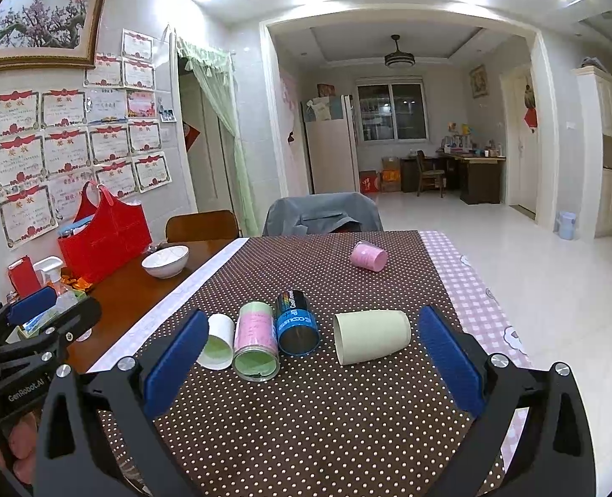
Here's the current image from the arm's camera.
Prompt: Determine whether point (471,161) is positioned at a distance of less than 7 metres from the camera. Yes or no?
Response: Yes

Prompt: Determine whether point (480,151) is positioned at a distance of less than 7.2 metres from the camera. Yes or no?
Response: Yes

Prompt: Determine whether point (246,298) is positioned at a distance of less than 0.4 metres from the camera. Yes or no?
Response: No

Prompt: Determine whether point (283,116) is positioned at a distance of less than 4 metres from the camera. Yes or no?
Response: Yes

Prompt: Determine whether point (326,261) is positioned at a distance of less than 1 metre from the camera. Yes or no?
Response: Yes

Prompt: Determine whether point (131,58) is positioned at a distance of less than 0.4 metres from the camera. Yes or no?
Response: No

